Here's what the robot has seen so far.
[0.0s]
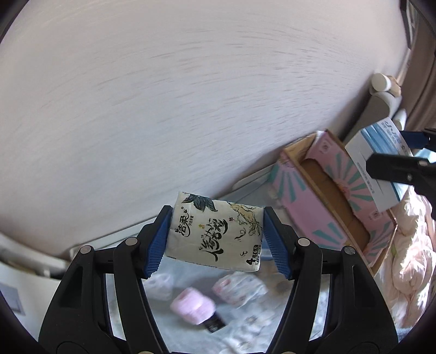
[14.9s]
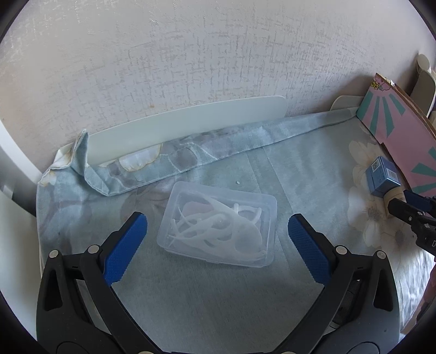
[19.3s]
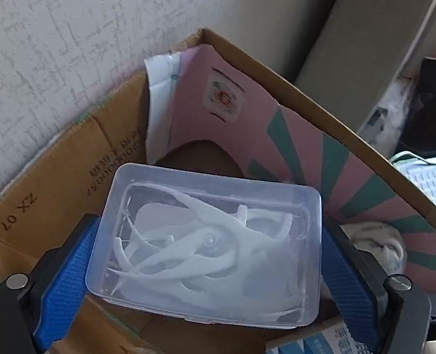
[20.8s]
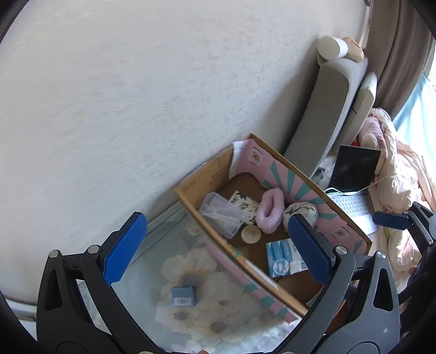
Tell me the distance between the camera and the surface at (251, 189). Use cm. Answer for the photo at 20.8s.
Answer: Approximately 35.3 cm.
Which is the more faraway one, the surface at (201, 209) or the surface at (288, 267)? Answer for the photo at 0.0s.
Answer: The surface at (201, 209) is farther.
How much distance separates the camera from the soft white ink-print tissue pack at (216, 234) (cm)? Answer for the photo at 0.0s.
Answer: It's about 10.1 cm away.
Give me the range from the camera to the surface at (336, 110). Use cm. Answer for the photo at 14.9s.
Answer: Roughly 23.2 cm.
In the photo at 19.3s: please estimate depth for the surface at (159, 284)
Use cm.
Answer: 10.0 cm from the camera.
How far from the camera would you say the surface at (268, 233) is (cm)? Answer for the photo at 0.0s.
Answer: 9.5 cm, roughly.
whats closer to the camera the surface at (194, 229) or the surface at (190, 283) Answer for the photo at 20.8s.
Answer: The surface at (190, 283) sits closer.
